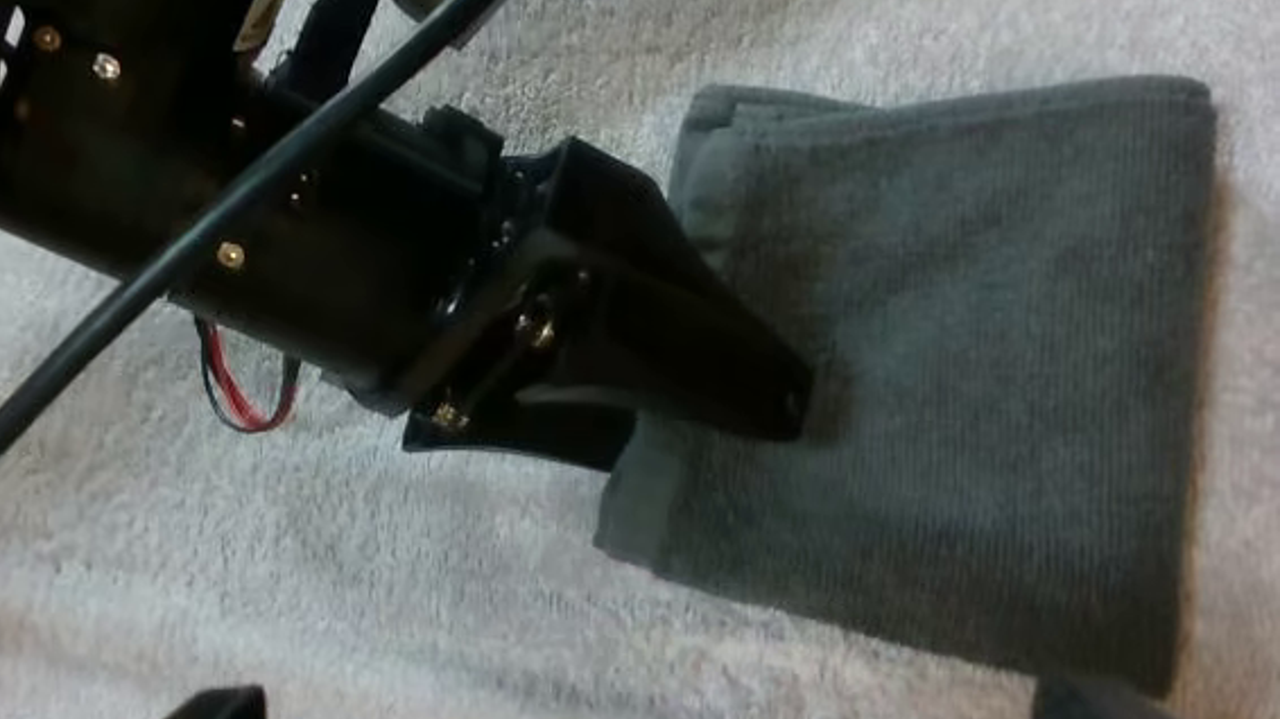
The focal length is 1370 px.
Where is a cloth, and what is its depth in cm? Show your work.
Pixel: (980, 263)
Endpoints: (880, 637), (962, 101)
Apparent size = sqrt((962 - 880)^2 + (637 - 101)^2) = 542 px
True size ≈ 14.2 cm
Depth = focal length * true size / apparent size = 1370 * 14.2 / 542 = 35.9 cm
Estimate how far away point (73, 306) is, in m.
0.450
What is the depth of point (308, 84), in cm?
30.1
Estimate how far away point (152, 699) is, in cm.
41.1
